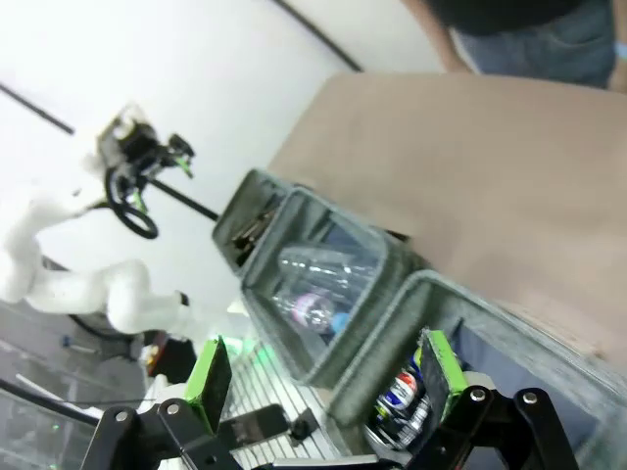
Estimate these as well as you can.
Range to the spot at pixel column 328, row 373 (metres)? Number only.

0.427

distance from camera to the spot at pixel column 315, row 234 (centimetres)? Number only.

67.6

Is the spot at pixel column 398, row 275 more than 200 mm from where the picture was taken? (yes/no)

yes

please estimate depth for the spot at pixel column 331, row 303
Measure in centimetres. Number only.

51.3

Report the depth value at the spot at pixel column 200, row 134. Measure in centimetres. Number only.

135.4

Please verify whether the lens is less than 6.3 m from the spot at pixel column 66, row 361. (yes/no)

yes

